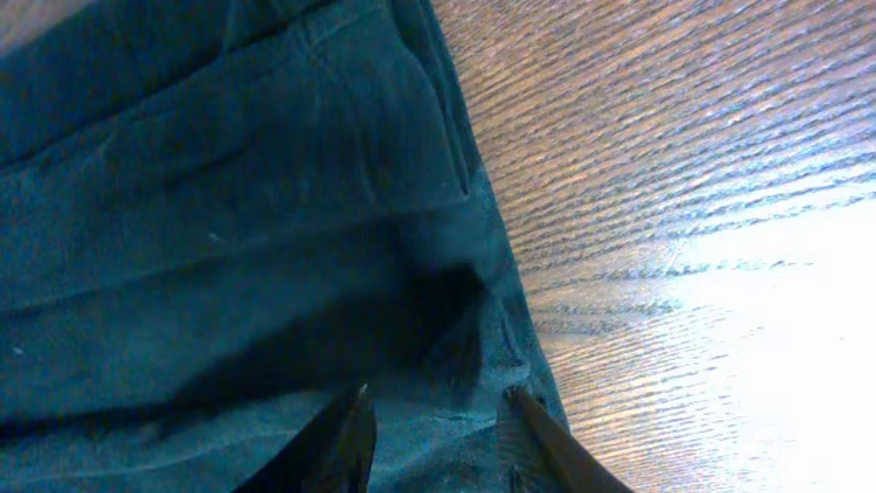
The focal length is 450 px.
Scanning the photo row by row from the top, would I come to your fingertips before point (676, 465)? yes
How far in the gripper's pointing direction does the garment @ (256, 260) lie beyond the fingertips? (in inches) roughly 2.3 inches
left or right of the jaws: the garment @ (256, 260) left
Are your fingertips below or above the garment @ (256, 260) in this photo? below
